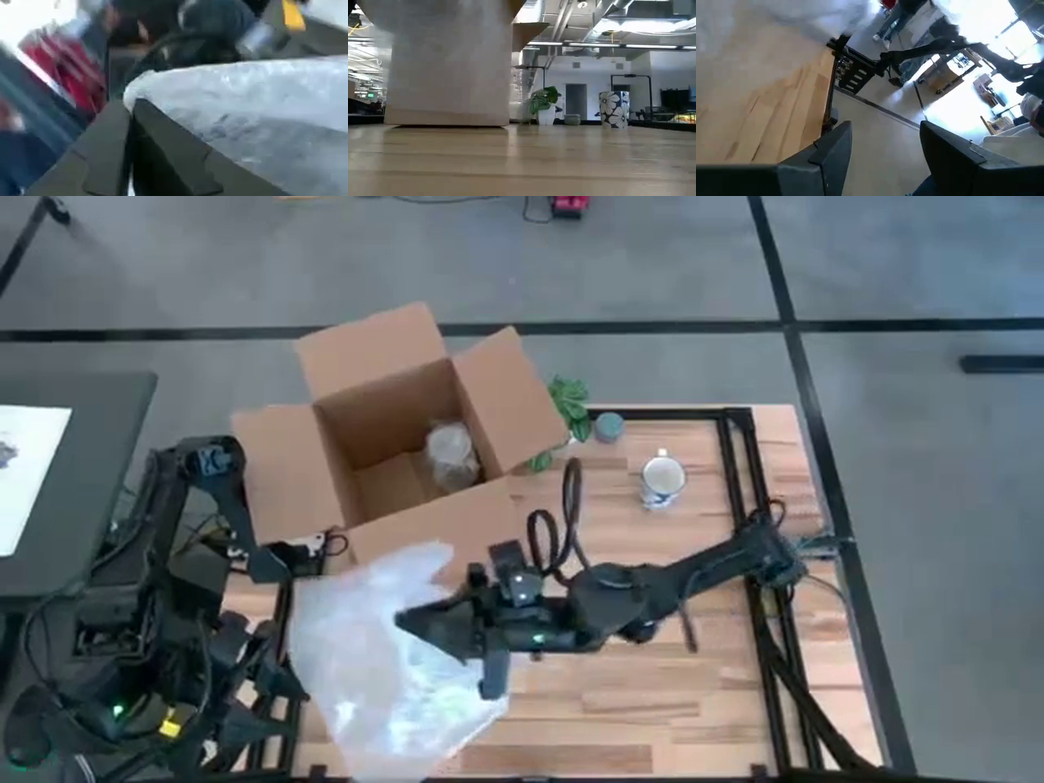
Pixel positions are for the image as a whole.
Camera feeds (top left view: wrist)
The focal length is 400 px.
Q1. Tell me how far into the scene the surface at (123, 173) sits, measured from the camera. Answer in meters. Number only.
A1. 0.070

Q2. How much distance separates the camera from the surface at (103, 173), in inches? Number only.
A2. 2.6

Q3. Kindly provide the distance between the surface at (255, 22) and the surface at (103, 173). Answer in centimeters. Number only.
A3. 36.0

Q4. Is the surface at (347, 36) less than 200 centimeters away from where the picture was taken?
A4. Yes.

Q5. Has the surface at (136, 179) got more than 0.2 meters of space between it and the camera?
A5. No.

